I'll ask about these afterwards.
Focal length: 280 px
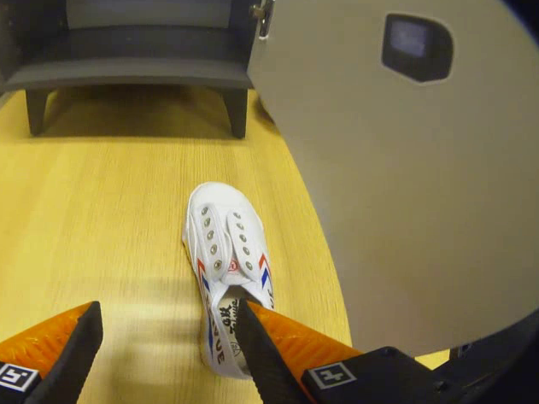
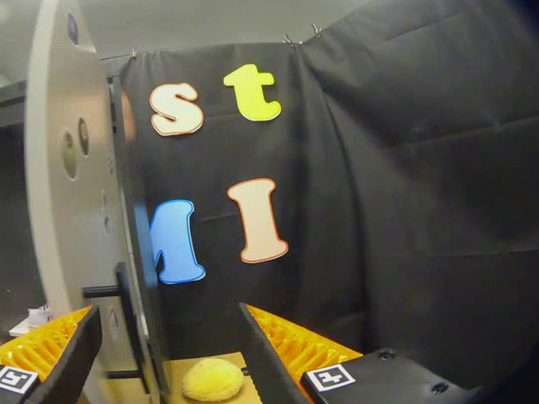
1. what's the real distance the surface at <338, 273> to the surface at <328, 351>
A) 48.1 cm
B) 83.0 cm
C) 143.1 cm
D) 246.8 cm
B) 83.0 cm
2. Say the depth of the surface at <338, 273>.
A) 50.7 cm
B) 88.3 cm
B) 88.3 cm
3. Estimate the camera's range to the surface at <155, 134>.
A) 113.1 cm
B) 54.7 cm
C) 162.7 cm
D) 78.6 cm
D) 78.6 cm
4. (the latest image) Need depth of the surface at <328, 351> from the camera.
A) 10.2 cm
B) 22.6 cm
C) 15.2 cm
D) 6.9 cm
A) 10.2 cm
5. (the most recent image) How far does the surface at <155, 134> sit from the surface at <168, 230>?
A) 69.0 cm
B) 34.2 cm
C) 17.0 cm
B) 34.2 cm
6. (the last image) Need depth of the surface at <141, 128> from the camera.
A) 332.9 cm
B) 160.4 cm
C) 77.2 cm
C) 77.2 cm
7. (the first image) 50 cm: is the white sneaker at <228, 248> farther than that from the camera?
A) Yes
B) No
B) No
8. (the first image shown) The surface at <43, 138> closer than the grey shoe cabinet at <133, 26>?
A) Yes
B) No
A) Yes
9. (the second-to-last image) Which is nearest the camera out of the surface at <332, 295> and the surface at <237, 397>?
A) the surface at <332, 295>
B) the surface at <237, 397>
B) the surface at <237, 397>
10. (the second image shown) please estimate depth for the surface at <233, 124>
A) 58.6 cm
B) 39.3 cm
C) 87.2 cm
C) 87.2 cm
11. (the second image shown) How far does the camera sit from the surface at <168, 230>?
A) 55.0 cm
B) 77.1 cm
B) 77.1 cm
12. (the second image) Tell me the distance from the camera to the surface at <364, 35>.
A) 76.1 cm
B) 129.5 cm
A) 76.1 cm
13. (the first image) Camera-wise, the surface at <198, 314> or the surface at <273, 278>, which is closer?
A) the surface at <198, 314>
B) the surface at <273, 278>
A) the surface at <198, 314>
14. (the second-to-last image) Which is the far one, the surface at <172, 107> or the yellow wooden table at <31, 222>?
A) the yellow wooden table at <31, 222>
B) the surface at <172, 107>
B) the surface at <172, 107>
